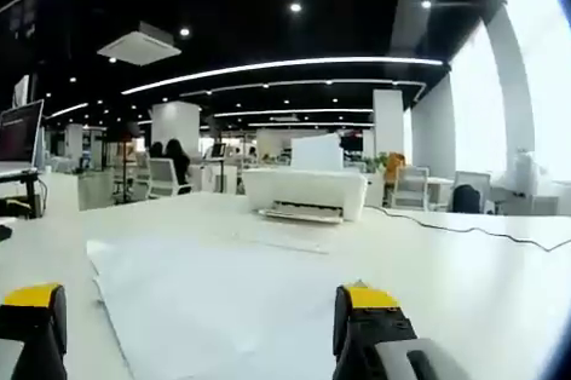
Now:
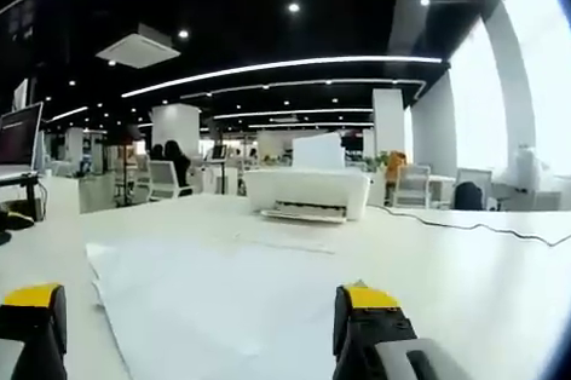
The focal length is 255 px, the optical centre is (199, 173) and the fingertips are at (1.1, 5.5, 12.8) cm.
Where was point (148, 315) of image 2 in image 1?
[148, 311]
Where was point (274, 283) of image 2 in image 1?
[271, 282]
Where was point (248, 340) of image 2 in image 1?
[247, 337]
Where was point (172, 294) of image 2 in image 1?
[171, 291]
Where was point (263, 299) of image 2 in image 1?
[260, 297]
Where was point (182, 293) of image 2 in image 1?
[180, 290]
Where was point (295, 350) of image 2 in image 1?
[293, 347]
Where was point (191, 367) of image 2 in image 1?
[190, 361]
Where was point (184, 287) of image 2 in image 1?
[183, 284]
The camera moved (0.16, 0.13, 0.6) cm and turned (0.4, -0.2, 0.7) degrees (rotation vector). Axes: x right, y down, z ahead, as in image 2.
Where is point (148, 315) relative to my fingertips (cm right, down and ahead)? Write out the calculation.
In image 1: (148, 311)
Lens distortion: too large to triangulate
Estimated depth ≈ 26.3 cm
Right of the camera ≈ -6.0 cm
Down from the camera ≈ 16.7 cm
From the fingertips = (right, down, depth) − fingertips = (-6.0, 16.7, 26.3) − (1.1, 5.5, 12.8) = (-7.1, 11.2, 13.5) cm
Between the fingers? no
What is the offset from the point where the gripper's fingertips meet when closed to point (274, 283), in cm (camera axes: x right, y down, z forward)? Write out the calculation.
In image 1: (271, 282)
Lens distortion: too large to triangulate
Estimated depth ≈ 34.2 cm
Right of the camera ≈ 11.1 cm
Down from the camera ≈ 16.3 cm
From the fingertips = (right, down, depth) − fingertips = (11.1, 16.3, 34.2) − (1.1, 5.5, 12.8) = (10.0, 10.8, 21.4) cm
Between the fingers? no
